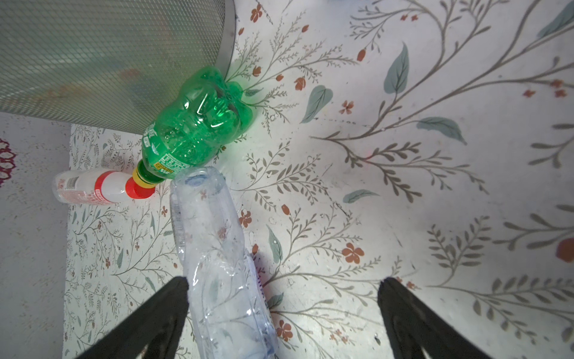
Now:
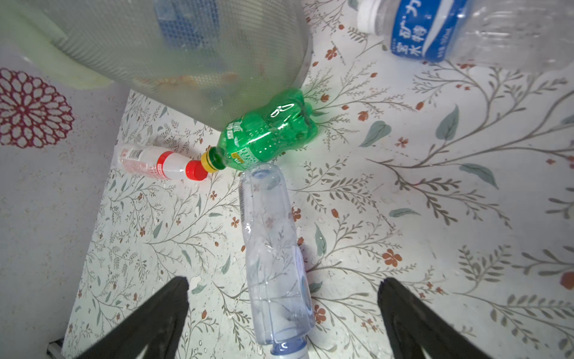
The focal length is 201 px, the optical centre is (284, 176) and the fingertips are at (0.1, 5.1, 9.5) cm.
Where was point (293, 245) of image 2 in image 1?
[247, 255]
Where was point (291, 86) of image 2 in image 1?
[212, 65]
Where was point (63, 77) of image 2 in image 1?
out of view
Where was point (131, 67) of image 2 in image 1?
out of view
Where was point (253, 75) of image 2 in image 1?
[152, 62]
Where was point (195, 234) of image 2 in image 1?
[154, 258]
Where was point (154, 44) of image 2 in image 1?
out of view
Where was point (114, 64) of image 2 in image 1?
out of view
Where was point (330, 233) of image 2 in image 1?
[284, 234]
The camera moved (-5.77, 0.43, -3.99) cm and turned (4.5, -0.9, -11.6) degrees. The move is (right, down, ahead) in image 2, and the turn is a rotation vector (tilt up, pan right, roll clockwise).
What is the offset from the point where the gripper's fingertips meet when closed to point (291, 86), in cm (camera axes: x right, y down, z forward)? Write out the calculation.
Same point in image 1: (212, 65)
Lens distortion: small
Without the rotation = (212, 65) rotated by (-4.5, 0.9, 11.6) degrees = (239, 74)
Disparity in x = 239 - 291 = -52 px
Pixels from centre = 239 - 284 = -45 px
Depth = (focal length · move right - pixels from centre · move ahead) / disparity = (201 · (-5.77) - (-45) · (-3.99)) / (-52) = (-1159.77 - 179.55) / (-52) = -1339.32 / (-52) = 25.8 cm
Right of the camera ≈ 0.9 cm
Down from the camera ≈ -10.8 cm
Offset = (right, down, depth) - fingertips = (0.9, -10.8, 25.8) - (0.1, 5.1, 9.5) = (0.8, -15.9, 16.3) cm
Between the fingers? no
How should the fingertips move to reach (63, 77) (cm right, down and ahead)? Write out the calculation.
Same point in image 1: out of view, so can't triangulate
Depth ≈ 18.6 cm
Right of the camera ≈ -20.6 cm
Down from the camera ≈ -8.5 cm
Offset = (right, down, depth) - fingertips = (-20.6, -8.5, 18.6) - (0.1, 5.1, 9.5) = (-20.7, -13.6, 9.1) cm
Between the fingers? no
